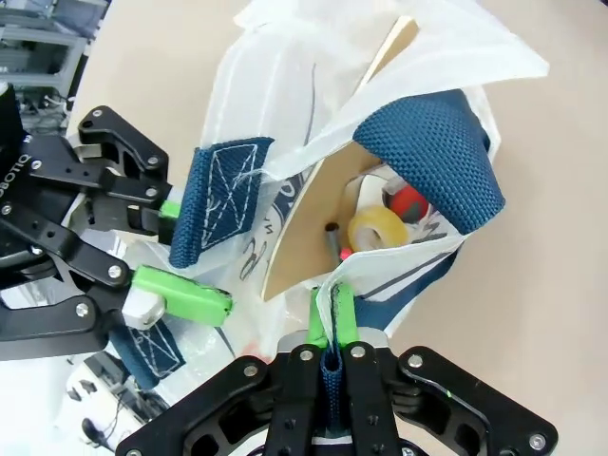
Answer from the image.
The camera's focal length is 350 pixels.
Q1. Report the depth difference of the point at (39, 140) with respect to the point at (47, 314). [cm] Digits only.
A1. 3.8

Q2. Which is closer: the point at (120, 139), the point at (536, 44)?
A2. point at (120, 139)

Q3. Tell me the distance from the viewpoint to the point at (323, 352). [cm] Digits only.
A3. 10.9

